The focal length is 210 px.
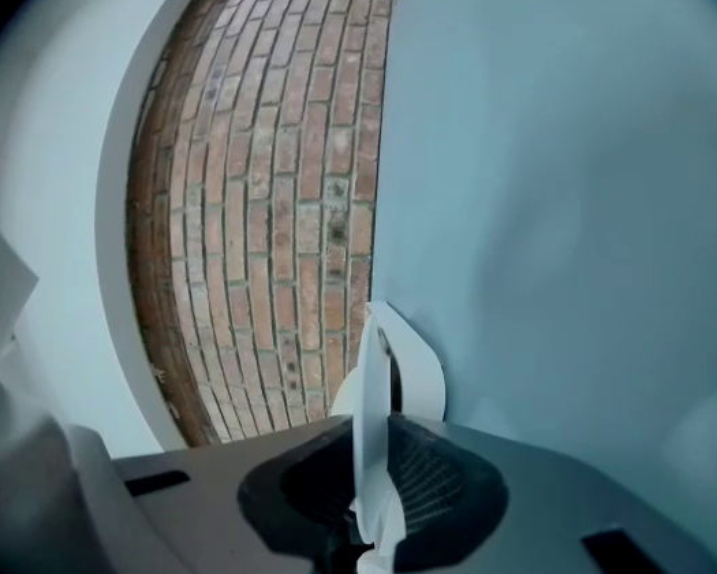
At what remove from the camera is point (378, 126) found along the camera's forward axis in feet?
1.410

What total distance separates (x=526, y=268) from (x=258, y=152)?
1.846 feet

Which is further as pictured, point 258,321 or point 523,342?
point 258,321

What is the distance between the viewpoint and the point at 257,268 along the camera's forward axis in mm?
476

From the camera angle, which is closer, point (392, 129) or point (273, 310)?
point (392, 129)

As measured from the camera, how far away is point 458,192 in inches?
4.77

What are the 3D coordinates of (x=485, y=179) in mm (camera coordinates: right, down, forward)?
(66, -59, 93)

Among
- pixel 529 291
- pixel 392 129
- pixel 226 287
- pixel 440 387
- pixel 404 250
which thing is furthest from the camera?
pixel 226 287

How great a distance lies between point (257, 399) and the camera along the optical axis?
0.539 meters

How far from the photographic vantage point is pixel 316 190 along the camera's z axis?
1.485ft

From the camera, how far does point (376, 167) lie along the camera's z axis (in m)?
0.449

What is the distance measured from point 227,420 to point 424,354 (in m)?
0.759

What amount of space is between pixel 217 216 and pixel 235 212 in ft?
0.161

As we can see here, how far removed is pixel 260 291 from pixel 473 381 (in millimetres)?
498

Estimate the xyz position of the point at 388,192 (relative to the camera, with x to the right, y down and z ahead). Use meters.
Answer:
(0.048, -0.162, 0.335)

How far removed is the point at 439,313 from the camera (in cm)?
14.3

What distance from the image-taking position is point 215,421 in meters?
0.549
